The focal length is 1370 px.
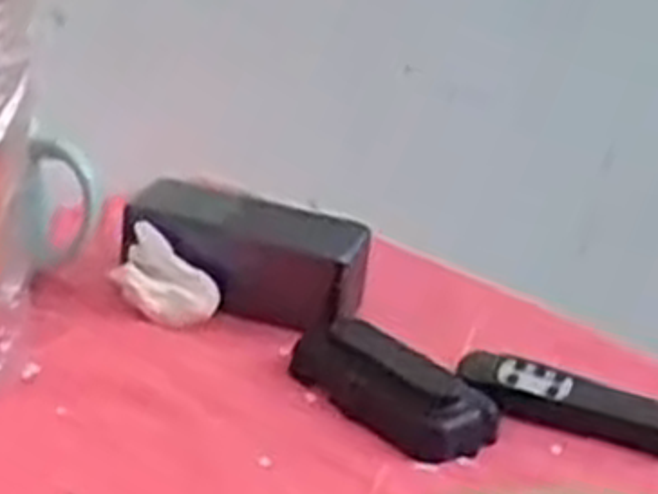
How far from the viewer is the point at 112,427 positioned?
2.045 feet

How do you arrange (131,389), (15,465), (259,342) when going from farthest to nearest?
(259,342) > (131,389) > (15,465)

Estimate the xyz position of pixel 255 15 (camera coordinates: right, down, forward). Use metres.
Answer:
(-0.040, -0.126, 0.746)

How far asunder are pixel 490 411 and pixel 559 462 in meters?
0.039

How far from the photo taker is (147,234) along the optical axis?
2.390 feet

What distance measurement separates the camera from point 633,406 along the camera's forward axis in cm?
66.9

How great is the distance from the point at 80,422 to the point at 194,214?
0.509ft

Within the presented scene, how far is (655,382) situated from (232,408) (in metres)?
0.234

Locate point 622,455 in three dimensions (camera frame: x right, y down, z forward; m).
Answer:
(0.139, 0.099, 0.657)

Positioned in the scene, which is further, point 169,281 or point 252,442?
point 169,281

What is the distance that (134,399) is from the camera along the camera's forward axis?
642 mm

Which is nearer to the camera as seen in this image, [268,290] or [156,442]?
[156,442]

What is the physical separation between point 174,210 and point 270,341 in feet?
0.294

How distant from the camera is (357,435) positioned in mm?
643

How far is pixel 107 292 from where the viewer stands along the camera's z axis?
0.721 metres

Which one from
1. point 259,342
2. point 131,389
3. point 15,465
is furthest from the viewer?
point 259,342

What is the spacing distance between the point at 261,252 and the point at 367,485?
0.163 m

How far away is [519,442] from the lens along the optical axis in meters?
0.650

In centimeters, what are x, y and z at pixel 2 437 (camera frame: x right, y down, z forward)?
(-14.6, 8.5, 60.3)

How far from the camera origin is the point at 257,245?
71.7 cm

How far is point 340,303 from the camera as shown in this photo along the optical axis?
2.368 ft

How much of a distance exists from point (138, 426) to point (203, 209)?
0.151 m
